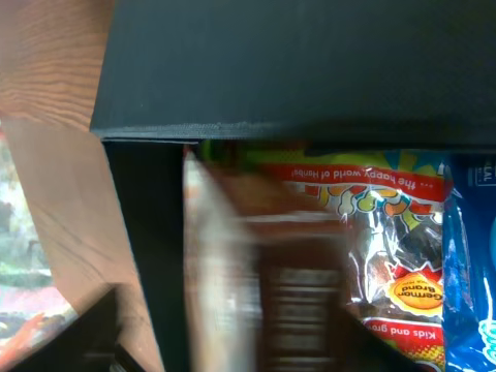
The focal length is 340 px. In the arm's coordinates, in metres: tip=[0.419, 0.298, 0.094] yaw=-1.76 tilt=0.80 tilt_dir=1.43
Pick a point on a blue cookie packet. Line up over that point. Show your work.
Blue cookie packet: at (495, 203)
Going straight down, the gripper lands at: (340, 211)
Error right in the image ≈ 0.047 m
Error up in the image ≈ 0.027 m
Image right, in the arm's axes = (cos(yaw), sin(yaw)) = (cos(-1.76), sin(-1.76)) = (-0.188, -0.982)
Image up, in the arm's axes = (-sin(yaw), cos(yaw)) = (0.982, -0.188)
Move = error right × image right + error up × image up = 0.047 × (-0.188, -0.982) + 0.027 × (0.982, -0.188) = (0.018, -0.051) m
Target = tip + move = (0.419, 0.298) + (0.018, -0.051) = (0.437, 0.247) m
Distance to move = √(0.018² + (-0.051)²) = 0.054 m
Lined up already (within 0.02 m)? 0.054 ≥ 0.02, so no
